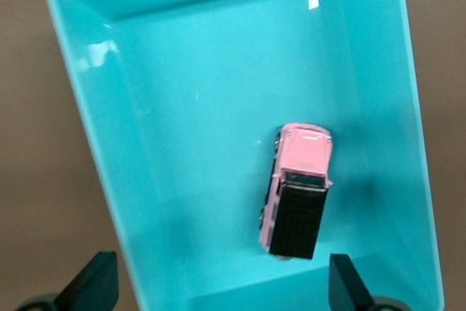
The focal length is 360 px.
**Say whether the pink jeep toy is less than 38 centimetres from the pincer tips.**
Yes

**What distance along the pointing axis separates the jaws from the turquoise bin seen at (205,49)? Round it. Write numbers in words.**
Nineteen centimetres

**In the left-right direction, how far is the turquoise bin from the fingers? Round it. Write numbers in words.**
Left three centimetres

